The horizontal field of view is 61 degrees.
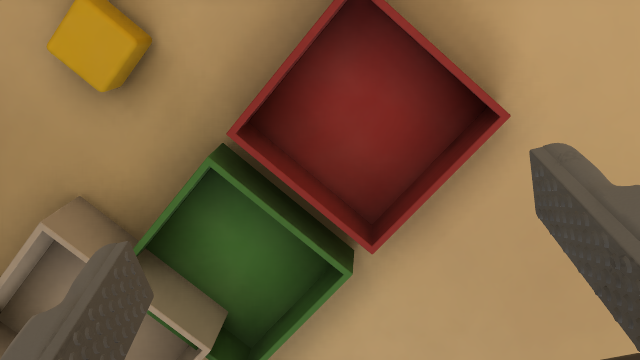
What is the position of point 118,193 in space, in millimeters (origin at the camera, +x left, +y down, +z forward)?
(157, 11, 426)

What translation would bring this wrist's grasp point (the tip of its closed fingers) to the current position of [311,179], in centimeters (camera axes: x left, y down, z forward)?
(0.9, -1.3, 24.5)

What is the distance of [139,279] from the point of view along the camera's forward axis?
0.153 meters

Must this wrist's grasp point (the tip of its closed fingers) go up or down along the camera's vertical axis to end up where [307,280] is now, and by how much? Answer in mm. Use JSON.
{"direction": "down", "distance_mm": 66}

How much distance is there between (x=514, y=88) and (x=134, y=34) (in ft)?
0.850

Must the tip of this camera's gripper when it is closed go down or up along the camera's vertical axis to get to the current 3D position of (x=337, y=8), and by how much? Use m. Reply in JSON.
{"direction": "up", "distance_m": 0.117}

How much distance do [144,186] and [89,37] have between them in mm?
118

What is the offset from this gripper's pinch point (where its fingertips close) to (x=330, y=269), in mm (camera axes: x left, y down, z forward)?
(-5, 56, 270)

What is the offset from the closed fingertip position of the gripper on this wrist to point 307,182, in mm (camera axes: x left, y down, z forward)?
(11, -11, 234)

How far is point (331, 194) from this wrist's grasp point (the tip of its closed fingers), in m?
0.250

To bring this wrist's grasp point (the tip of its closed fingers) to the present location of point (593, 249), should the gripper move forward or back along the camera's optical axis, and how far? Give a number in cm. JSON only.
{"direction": "back", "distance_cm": 4.2}

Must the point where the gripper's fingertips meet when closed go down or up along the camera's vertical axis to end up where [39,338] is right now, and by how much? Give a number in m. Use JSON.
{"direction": "down", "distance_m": 0.021}

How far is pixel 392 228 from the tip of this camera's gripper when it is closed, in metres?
0.225

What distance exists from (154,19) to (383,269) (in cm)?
24.9

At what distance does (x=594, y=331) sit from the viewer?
426 millimetres

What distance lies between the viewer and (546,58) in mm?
367

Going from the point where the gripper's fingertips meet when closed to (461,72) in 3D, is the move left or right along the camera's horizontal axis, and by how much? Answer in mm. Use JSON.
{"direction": "right", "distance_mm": 84}

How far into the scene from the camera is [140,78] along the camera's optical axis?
396mm

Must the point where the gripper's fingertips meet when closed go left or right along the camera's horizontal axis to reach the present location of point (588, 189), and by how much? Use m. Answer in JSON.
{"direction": "right", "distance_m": 0.054}

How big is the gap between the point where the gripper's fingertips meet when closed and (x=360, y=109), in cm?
24.3
